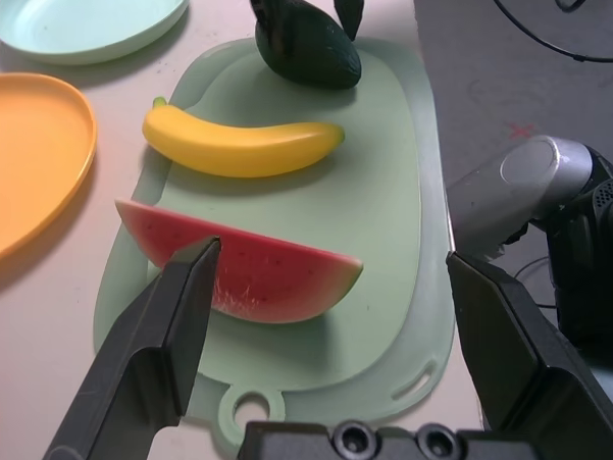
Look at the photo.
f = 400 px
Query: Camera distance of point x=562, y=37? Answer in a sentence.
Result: In this image, the depth of point x=562, y=37 is roughly 1.482 metres.
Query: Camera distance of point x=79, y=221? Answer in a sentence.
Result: In this image, the depth of point x=79, y=221 is roughly 0.266 metres.
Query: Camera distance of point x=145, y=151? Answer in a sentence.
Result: In this image, the depth of point x=145, y=151 is roughly 0.298 metres.
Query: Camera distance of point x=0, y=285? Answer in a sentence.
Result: In this image, the depth of point x=0, y=285 is roughly 0.245 metres.
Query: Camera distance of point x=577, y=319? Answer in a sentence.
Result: In this image, the depth of point x=577, y=319 is roughly 0.395 metres.
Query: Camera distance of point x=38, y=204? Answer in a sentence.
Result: In this image, the depth of point x=38, y=204 is roughly 0.273 metres.
